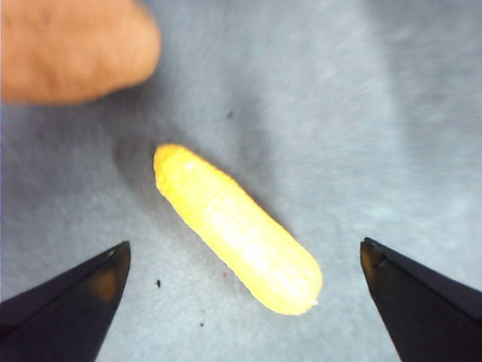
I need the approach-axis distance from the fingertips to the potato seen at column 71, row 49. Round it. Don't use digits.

six centimetres

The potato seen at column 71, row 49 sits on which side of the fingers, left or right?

left

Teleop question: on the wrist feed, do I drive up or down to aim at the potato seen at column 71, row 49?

up

